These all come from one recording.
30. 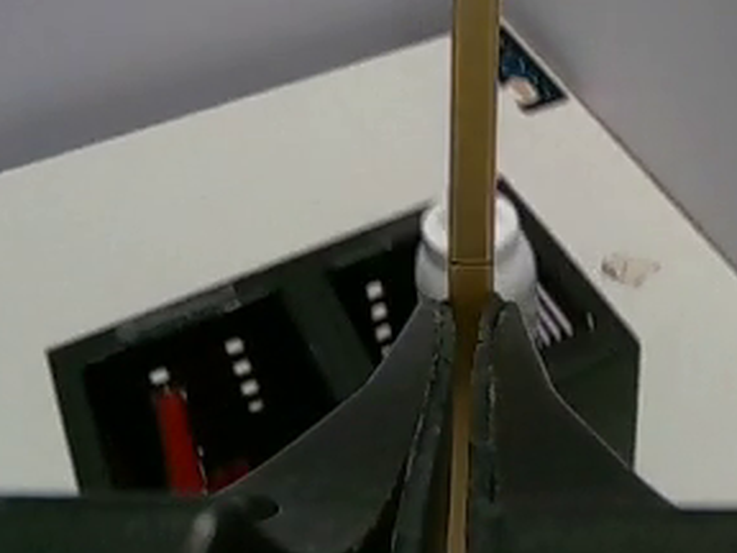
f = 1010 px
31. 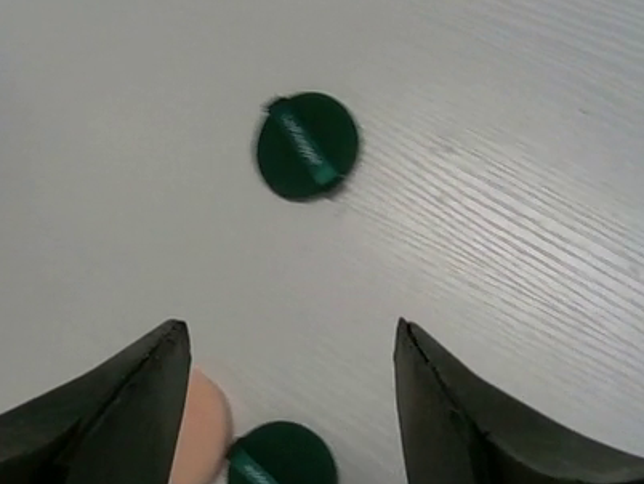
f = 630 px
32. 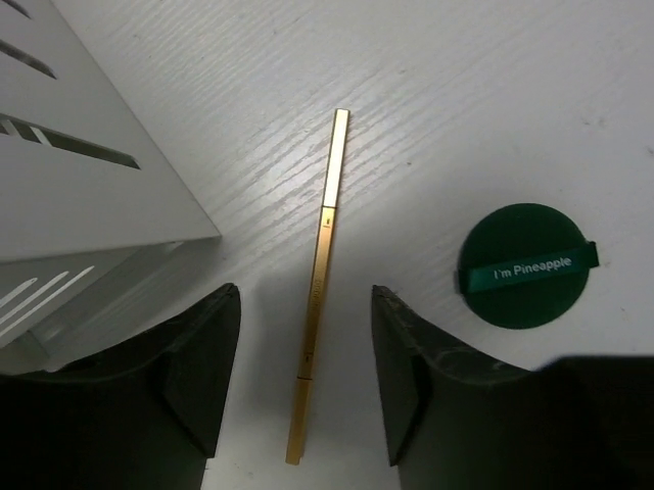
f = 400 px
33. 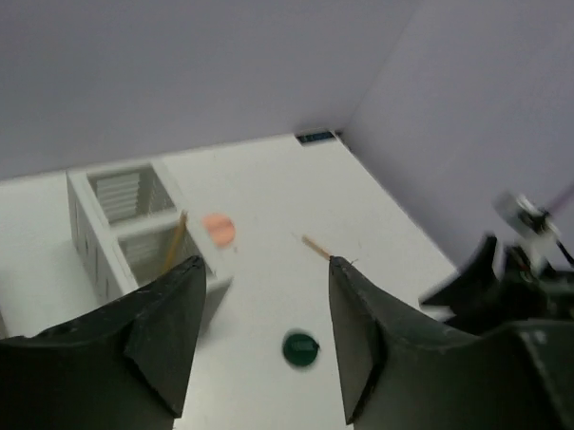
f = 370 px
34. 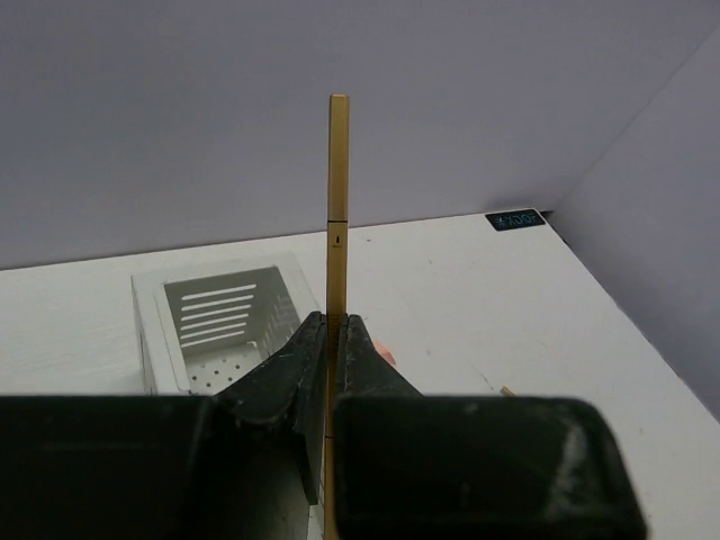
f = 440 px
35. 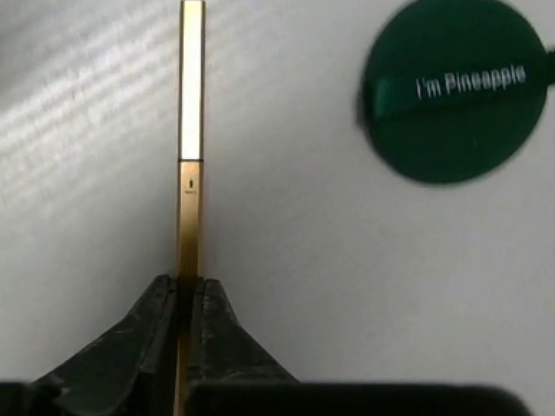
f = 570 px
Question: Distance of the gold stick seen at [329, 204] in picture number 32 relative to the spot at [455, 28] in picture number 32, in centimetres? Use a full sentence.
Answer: Going straight from the spot at [455, 28] in picture number 32 to the gold stick seen at [329, 204] in picture number 32 covers 8.8 cm.

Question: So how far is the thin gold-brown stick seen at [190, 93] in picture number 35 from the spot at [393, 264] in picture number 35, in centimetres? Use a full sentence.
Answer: The distance separating the thin gold-brown stick seen at [190, 93] in picture number 35 and the spot at [393, 264] in picture number 35 is roughly 7.3 cm.

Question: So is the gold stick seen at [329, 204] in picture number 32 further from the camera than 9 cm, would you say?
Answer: Yes.

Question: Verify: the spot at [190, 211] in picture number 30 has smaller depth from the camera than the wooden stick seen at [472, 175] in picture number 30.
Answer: No.

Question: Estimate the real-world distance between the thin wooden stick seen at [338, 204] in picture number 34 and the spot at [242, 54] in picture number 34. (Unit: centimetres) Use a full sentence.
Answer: The distance separating the thin wooden stick seen at [338, 204] in picture number 34 and the spot at [242, 54] in picture number 34 is roughly 23.7 cm.

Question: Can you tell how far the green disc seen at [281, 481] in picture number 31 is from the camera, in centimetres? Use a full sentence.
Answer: The range from the camera to the green disc seen at [281, 481] in picture number 31 is 26.5 cm.

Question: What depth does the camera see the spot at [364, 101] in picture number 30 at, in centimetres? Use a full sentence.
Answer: The estimated depth of the spot at [364, 101] in picture number 30 from the camera is 68.9 cm.

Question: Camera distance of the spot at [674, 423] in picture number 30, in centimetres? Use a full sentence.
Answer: The z-distance from the camera to the spot at [674, 423] in picture number 30 is 47.0 cm.

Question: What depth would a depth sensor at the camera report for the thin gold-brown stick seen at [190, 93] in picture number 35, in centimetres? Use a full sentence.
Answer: The estimated depth of the thin gold-brown stick seen at [190, 93] in picture number 35 from the camera is 14.5 cm.

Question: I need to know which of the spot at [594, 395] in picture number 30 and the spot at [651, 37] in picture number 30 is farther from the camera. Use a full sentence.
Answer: Depth comparison of the spot at [594, 395] in picture number 30 and the spot at [651, 37] in picture number 30: the farther is the spot at [651, 37] in picture number 30.

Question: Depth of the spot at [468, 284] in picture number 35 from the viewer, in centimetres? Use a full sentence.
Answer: Measured from the camera, the spot at [468, 284] in picture number 35 is 16.7 cm away.

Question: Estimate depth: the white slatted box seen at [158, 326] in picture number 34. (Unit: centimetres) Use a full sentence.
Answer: From the lens, the white slatted box seen at [158, 326] in picture number 34 is about 25.0 cm away.

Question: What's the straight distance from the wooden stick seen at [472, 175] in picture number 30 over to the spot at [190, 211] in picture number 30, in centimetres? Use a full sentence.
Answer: The spot at [190, 211] in picture number 30 lies at a distance from the wooden stick seen at [472, 175] in picture number 30 of about 49.3 cm.

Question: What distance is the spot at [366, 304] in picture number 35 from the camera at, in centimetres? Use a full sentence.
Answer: The camera depth at the spot at [366, 304] in picture number 35 is 16.1 cm.

